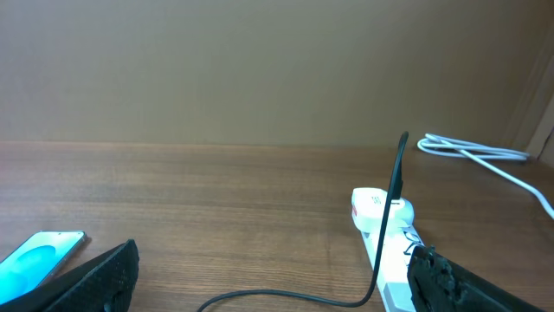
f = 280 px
fingertip centering move for the phone ... left by 27.2 centimeters / down by 17.0 centimeters
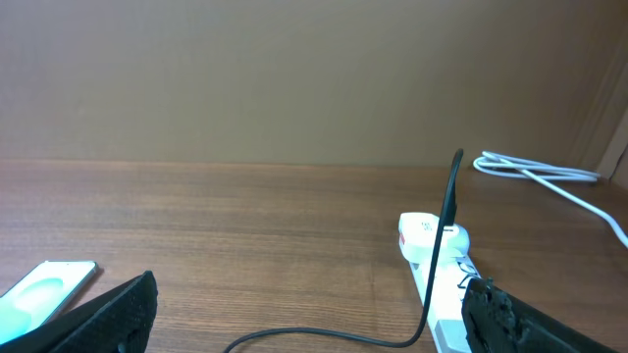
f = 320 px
fingertip centering move for the phone ... left by 27.2 centimeters / down by 17.0 centimeters
